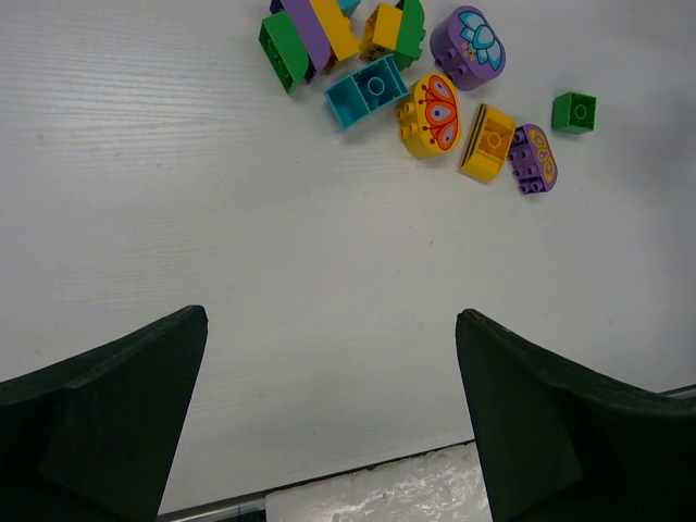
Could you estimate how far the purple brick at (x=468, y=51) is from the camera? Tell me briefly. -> 340 mm from the camera.
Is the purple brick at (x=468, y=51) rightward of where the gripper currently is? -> Yep.
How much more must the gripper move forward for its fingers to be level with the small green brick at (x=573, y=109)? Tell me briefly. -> 280 mm or so.
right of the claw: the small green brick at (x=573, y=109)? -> Yep.
